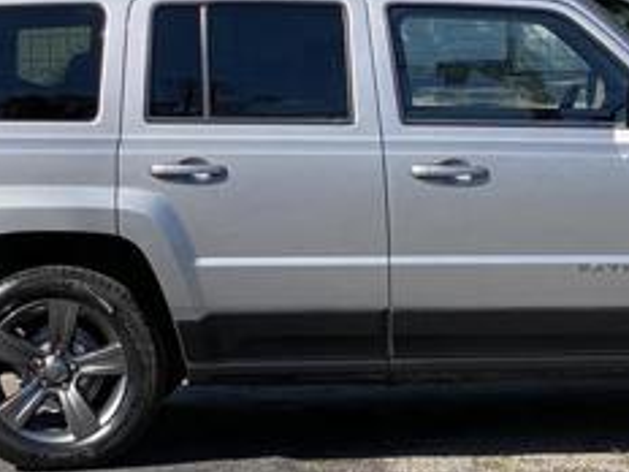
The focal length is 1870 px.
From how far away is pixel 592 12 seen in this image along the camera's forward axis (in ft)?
23.8

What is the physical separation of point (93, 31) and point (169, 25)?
11.6 inches

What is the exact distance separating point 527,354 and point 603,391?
173 cm

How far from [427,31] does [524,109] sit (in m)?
0.49

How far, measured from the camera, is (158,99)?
7.25 meters

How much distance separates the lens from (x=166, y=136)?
23.6 feet

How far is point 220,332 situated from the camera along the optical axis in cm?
722

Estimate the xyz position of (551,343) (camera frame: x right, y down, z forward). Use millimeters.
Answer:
(913, 412, 7180)

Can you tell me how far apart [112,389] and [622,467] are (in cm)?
201

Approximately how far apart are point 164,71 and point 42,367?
48.8 inches

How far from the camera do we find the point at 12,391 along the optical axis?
25.0 ft

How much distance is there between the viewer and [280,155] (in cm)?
713

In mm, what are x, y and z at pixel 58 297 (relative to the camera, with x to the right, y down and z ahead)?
(-983, 234, 7268)

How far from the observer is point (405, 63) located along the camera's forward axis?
7237 mm

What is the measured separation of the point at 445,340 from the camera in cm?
719

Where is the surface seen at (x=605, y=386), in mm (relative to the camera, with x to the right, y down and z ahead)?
(1388, 717, 8881)

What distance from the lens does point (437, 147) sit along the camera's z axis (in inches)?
279

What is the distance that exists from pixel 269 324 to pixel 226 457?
0.74 m
